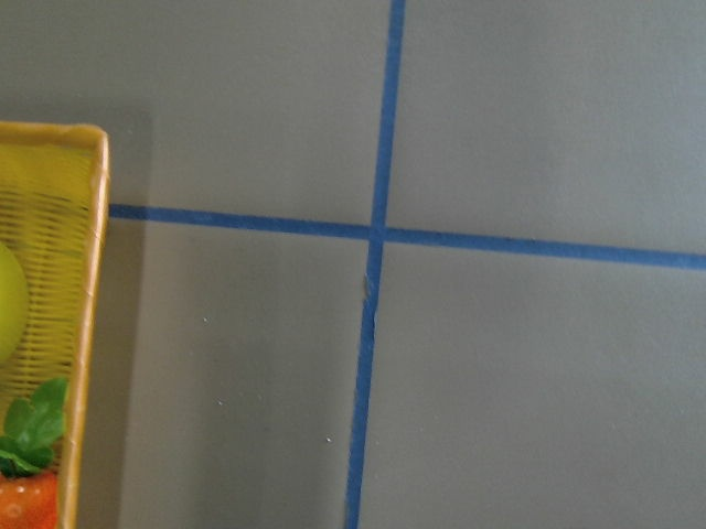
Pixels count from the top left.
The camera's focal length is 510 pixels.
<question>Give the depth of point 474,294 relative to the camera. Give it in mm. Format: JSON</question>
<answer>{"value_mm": 345}</answer>
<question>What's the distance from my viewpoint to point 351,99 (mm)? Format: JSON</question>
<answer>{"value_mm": 356}</answer>
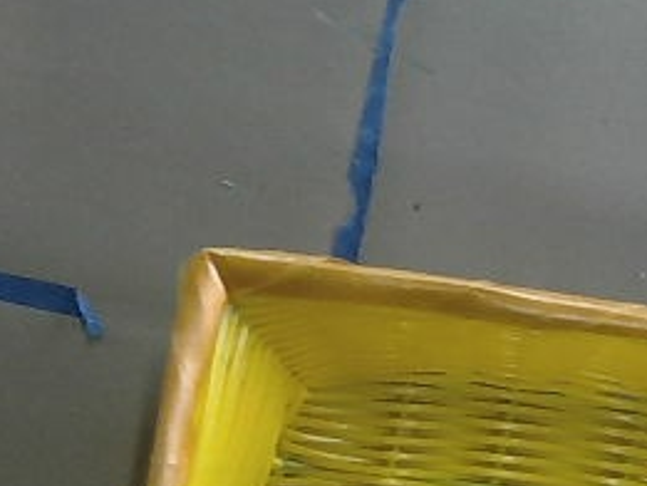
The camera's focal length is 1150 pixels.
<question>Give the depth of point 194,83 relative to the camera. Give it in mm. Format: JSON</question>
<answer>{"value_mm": 412}</answer>
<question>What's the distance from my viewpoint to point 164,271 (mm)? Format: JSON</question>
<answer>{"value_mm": 407}</answer>
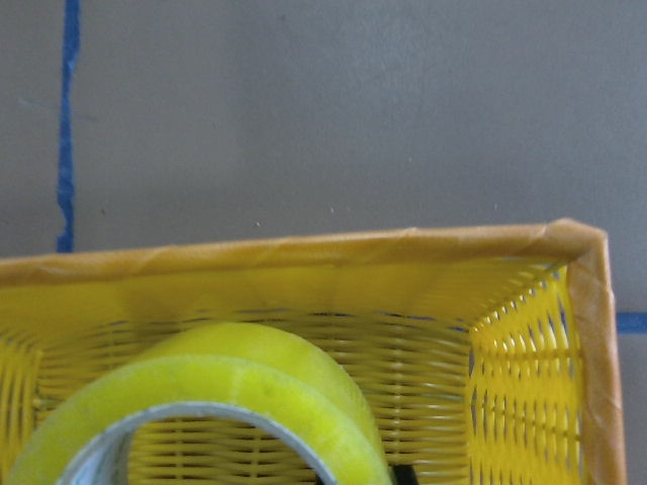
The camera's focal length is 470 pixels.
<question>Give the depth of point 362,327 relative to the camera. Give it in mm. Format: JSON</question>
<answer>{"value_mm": 222}</answer>
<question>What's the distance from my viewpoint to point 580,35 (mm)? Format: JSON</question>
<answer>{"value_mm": 232}</answer>
